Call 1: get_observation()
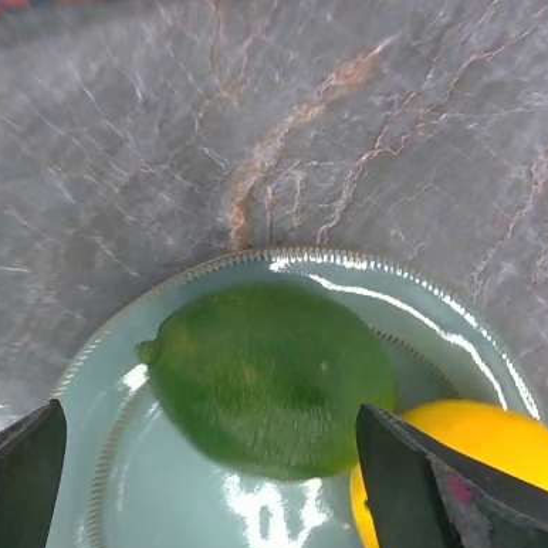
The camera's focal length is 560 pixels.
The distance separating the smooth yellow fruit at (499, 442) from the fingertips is 9.4 centimetres.
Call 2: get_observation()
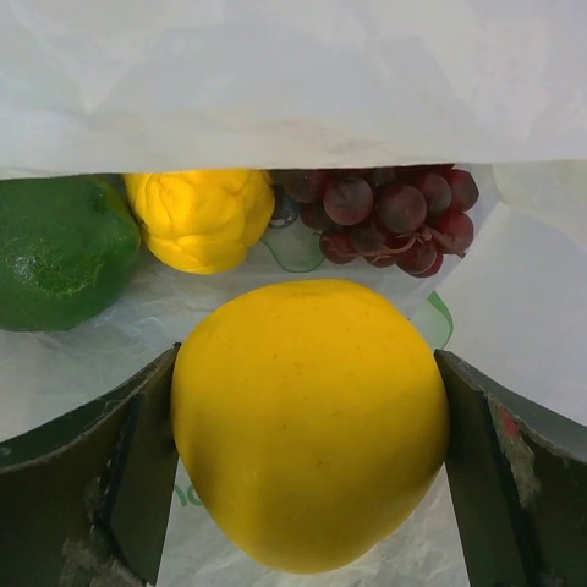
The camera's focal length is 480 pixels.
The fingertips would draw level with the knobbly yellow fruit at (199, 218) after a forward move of 5.8 centimetres.
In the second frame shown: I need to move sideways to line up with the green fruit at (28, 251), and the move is 9.7 centimetres left.
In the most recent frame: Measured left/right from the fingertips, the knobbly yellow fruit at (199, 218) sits 4.3 centimetres left.
